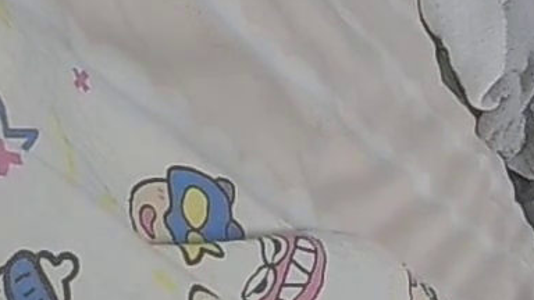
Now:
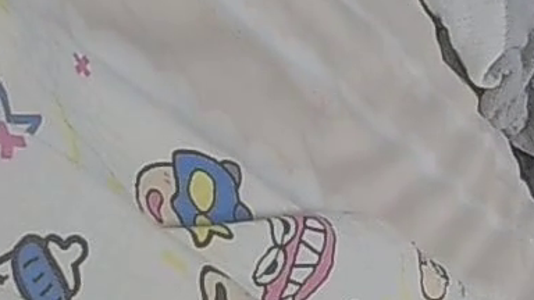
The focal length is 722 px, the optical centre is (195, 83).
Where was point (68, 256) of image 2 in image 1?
[60, 272]
